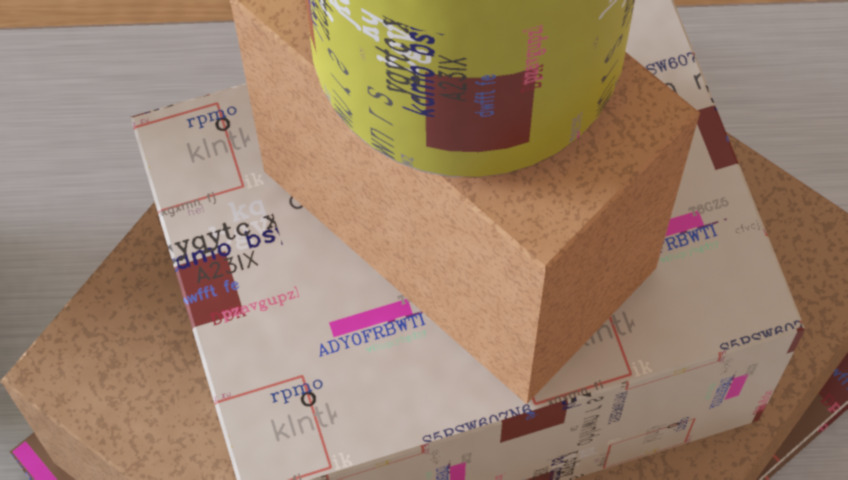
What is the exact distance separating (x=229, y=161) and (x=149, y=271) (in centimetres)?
9.0

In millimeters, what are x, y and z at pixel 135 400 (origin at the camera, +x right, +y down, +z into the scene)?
(-83, 46, 619)

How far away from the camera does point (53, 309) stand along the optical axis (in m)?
0.755

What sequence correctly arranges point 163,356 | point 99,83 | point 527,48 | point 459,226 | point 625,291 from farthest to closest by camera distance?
1. point 99,83
2. point 163,356
3. point 625,291
4. point 459,226
5. point 527,48

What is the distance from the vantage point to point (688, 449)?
2.010 feet

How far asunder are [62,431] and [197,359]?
0.044 m

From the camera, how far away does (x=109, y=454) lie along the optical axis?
24.14 inches

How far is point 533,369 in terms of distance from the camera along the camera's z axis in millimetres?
503

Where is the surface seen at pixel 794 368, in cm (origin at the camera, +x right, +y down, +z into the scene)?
(10.7, 3.7, 62.1)

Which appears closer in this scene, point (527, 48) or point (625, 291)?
point (527, 48)

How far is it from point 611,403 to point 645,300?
28 millimetres

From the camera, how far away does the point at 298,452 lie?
525 millimetres

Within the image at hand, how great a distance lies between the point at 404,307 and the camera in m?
0.538

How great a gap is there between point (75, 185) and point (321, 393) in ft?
0.876

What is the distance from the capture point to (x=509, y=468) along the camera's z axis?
574mm

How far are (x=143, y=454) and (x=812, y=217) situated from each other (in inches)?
8.16

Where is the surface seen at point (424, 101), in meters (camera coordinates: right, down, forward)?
(0.000, -0.026, 0.407)

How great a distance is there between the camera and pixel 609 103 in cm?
45.0

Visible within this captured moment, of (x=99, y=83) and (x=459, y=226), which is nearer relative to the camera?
(x=459, y=226)

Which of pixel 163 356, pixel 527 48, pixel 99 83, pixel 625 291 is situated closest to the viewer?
pixel 527 48

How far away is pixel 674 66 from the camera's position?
0.561 m

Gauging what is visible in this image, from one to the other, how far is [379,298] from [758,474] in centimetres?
20.5

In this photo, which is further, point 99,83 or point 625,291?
point 99,83
